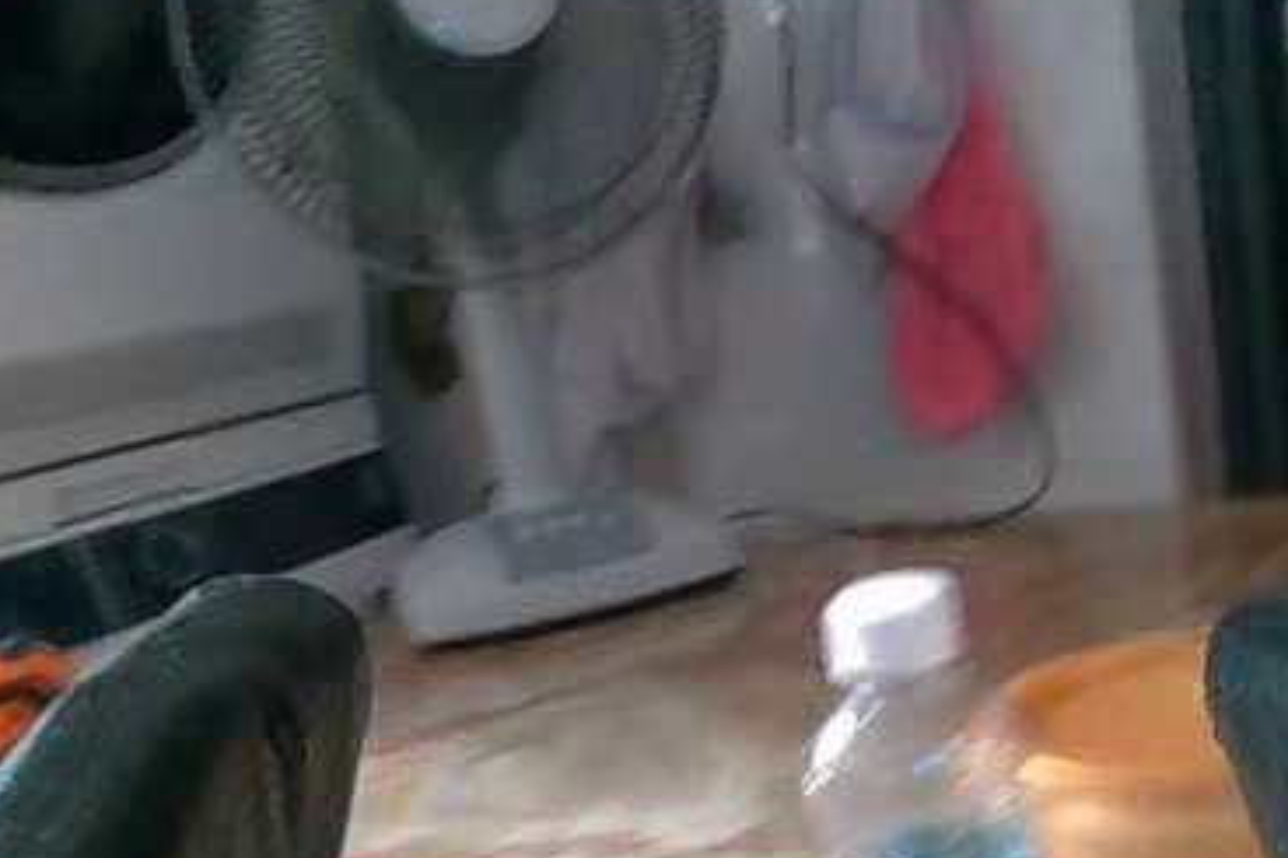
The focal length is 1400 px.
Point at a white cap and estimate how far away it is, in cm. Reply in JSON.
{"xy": [887, 625], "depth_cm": 32.4}
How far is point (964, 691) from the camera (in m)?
0.33
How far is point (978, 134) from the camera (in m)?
1.00
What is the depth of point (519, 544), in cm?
91.4
